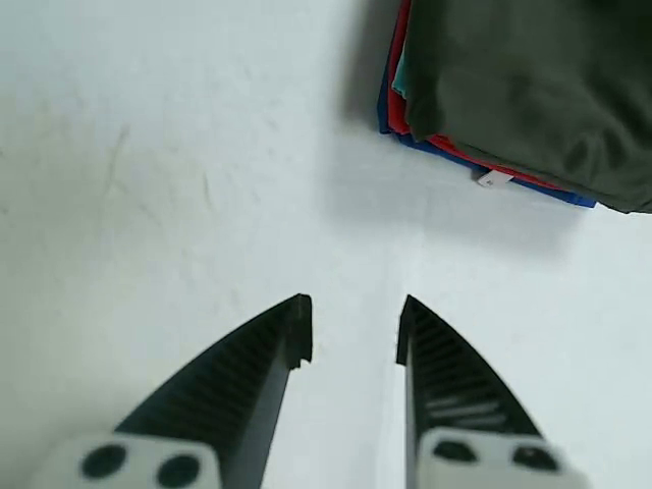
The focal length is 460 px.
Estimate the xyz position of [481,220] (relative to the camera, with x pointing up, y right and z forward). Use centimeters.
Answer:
(1.2, 10.5, 30.2)

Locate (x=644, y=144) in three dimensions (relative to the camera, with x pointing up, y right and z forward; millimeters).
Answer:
(48, 165, 236)

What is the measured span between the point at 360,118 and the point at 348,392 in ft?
0.573

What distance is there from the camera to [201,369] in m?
0.102

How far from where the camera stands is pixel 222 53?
29.9 cm

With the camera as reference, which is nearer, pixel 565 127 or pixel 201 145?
pixel 565 127

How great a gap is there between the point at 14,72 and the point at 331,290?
9.48 inches

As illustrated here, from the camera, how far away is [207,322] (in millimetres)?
284

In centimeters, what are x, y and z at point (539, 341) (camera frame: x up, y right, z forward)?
(-6.6, 14.0, 29.8)

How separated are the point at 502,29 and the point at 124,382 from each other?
0.289 metres

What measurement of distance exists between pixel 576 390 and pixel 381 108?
21.9cm

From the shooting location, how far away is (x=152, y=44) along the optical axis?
0.971 ft

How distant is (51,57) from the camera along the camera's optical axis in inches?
11.47

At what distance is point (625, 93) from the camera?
0.782ft

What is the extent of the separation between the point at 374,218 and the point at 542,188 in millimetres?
111

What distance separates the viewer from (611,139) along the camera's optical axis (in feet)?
0.779

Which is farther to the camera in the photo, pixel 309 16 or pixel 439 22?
pixel 309 16

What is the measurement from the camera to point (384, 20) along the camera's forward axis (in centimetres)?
30.8

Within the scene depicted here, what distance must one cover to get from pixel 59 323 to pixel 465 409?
0.265 m

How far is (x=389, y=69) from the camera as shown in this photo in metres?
0.285

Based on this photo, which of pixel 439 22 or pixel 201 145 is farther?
pixel 201 145
